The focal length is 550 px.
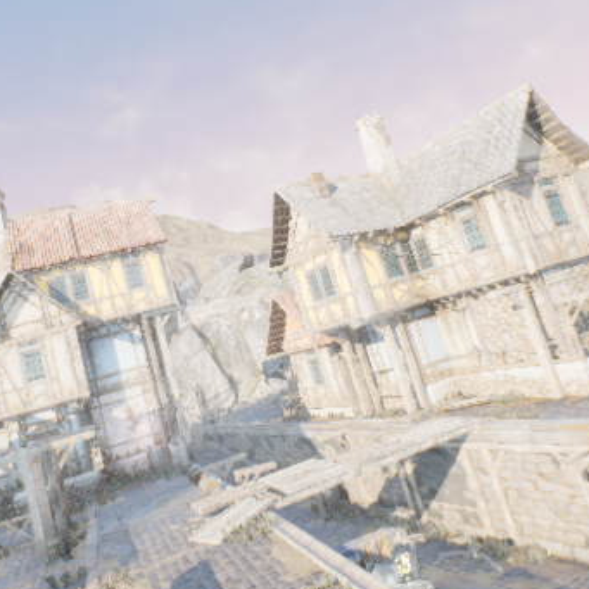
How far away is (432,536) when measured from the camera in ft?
62.4

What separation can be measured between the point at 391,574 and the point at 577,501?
551 centimetres

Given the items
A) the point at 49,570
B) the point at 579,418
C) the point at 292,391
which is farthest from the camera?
the point at 292,391

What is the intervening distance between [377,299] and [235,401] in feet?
135

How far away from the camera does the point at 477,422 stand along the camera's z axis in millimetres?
17664

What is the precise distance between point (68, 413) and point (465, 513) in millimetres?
15391

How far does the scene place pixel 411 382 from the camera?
2182 cm

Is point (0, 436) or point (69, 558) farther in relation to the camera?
point (0, 436)

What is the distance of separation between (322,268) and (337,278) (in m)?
0.98

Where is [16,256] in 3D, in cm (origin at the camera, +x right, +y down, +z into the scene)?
(-1246, -170, 2329)

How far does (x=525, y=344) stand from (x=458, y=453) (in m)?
4.51

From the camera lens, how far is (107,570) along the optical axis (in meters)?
12.9

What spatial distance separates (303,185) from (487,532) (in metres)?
13.6

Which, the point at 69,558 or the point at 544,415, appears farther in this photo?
the point at 544,415

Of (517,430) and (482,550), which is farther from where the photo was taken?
(482,550)

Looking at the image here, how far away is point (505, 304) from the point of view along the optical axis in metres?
20.2

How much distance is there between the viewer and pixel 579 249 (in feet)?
64.7

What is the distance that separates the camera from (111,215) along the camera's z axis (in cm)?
2650

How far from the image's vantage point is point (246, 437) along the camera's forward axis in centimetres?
3122

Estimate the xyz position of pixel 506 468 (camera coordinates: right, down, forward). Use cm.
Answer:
(586, 486, 1689)

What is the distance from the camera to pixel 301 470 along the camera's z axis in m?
16.7

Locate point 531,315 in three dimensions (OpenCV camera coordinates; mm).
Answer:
(7455, 590, 18948)

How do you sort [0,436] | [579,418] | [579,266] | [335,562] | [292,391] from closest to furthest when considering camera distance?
1. [335,562]
2. [579,418]
3. [579,266]
4. [0,436]
5. [292,391]
